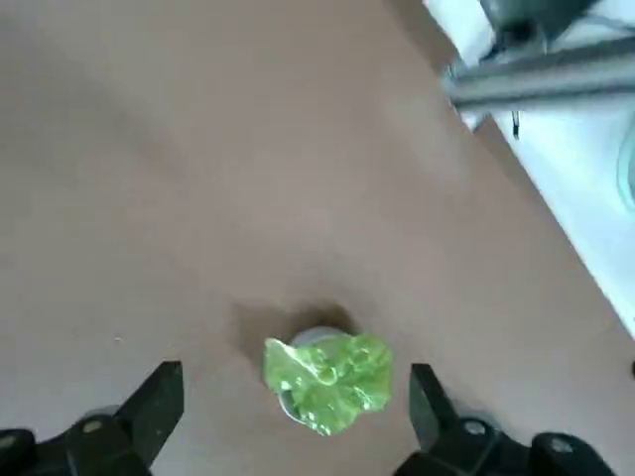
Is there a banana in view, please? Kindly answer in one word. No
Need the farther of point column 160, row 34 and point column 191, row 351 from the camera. Point column 191, row 351
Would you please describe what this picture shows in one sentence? A bright green, shiny, leafy-looking object on top of something whitish sits on a brownish surface between two black gripper fingers, with a metallic bar and a white area at the upper right.
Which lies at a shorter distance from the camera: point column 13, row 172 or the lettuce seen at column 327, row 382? Point column 13, row 172
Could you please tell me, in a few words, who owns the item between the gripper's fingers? The photo can't show that.
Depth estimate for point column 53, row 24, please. 31.3 cm
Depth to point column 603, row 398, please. 69.2 cm
